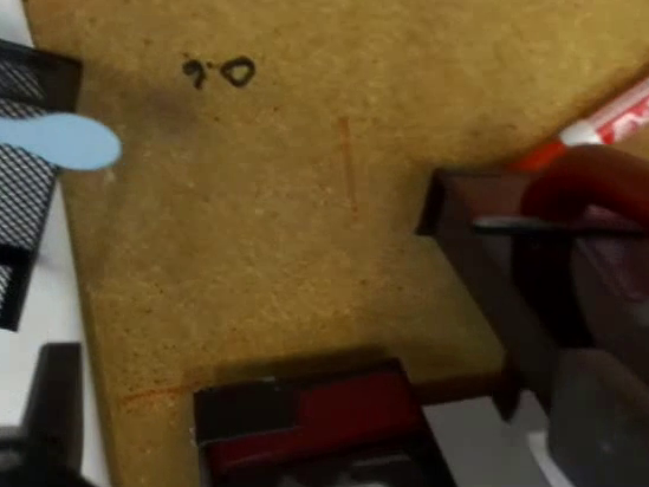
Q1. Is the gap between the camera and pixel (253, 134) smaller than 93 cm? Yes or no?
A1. yes

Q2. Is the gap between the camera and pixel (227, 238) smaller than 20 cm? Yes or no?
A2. no

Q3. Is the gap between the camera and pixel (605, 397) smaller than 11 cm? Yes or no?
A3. no

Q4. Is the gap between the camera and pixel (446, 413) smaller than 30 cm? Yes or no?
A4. no

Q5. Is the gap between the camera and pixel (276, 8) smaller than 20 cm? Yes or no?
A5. no

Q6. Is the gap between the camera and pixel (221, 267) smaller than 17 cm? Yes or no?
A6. no

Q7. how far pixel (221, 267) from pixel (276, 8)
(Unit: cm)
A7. 12.2 cm

